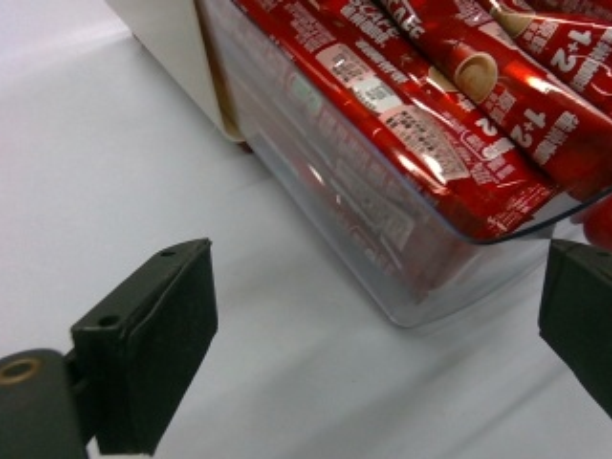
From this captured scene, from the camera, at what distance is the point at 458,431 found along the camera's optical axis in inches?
4.29

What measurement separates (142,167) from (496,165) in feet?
0.47

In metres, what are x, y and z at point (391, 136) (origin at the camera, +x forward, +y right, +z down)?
(0.090, 0.019, -0.021)

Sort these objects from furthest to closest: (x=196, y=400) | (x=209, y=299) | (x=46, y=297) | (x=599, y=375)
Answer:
(x=46, y=297), (x=196, y=400), (x=209, y=299), (x=599, y=375)

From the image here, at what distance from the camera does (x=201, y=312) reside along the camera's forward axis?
3.65 inches

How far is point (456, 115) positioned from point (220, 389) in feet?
0.36

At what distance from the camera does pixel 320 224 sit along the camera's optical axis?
0.14 metres

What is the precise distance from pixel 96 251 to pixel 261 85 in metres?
0.09

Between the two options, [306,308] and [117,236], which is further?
[117,236]

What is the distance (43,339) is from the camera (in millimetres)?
138

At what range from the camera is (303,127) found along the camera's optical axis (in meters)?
0.11

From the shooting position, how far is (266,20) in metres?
0.11

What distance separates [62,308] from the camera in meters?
0.14

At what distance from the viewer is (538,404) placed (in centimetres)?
11.1

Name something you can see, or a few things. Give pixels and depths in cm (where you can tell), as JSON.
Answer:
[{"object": "red sachets", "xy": [475, 106], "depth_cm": 13.0}, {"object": "clear drawer", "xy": [515, 251]}]

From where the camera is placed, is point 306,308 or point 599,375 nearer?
point 599,375

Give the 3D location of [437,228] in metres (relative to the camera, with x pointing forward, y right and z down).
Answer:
(0.085, 0.028, 0.000)

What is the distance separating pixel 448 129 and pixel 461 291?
0.05 metres
